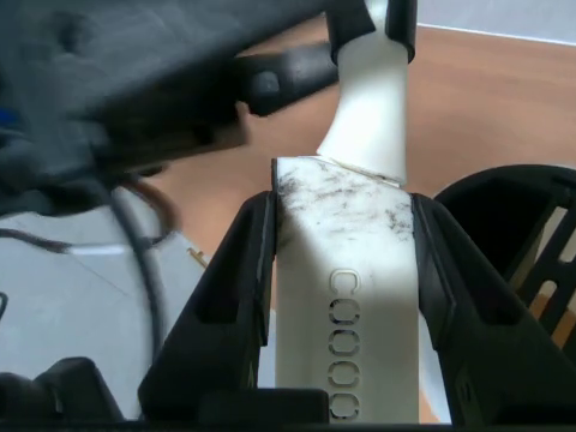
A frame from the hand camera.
Can you estimate how far the holder located at (574, 282) is from the spot at pixel (558, 299)? A rough figure will do.
14 mm
Is the holder located at (574, 282) nearer to the point the photo was taken from than the spot at pixel (550, 49)? Write 1 for yes and 0 for no.
1
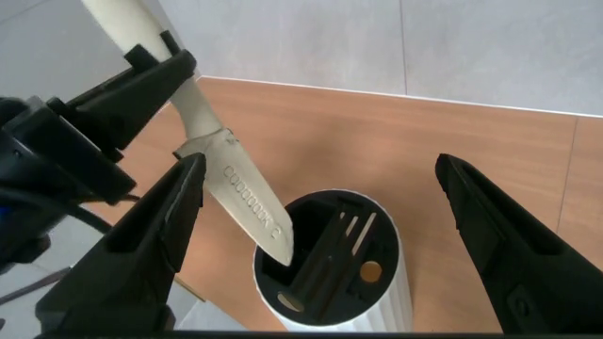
Can you estimate how far the spot at pixel (464, 17) is from the knife located at (236, 188)? A rough figure will do.
520 mm
Is the knife located at (236, 188) nearer to the point the photo was taken from than the spot at pixel (542, 101)? Write 1 for yes and 0 for no.
1
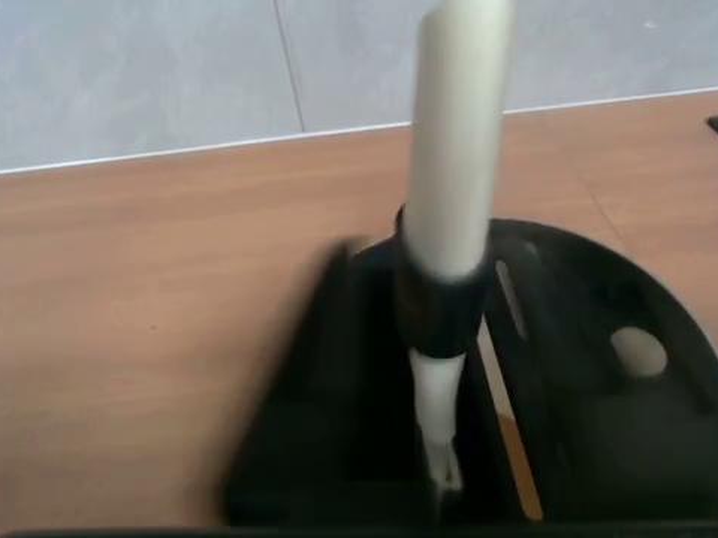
Can you estimate how far the spot at pixel (394, 59) is from the spot at pixel (581, 205)? A rough figure will do.
289 mm
